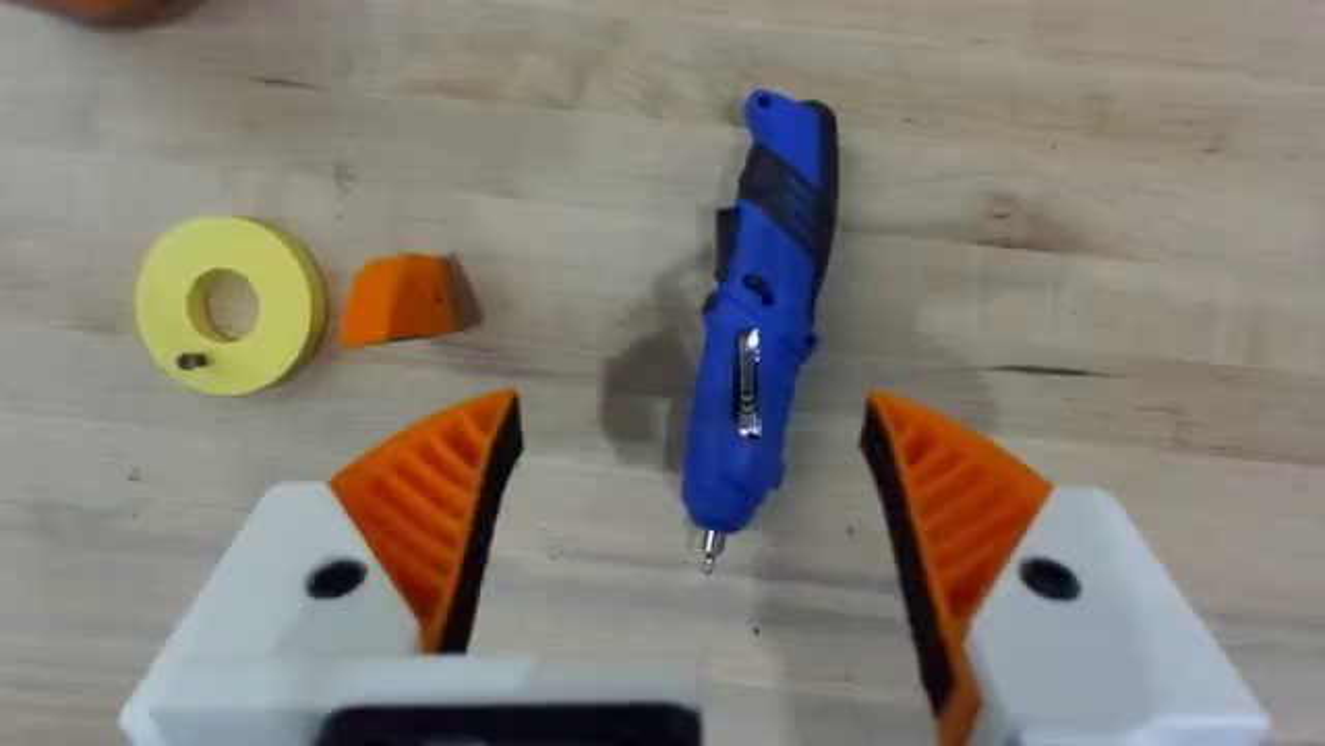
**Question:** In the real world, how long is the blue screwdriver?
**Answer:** 22.1 centimeters

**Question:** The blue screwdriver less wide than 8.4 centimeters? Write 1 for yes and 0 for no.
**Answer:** 1

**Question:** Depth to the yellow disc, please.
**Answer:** 39.2 centimeters

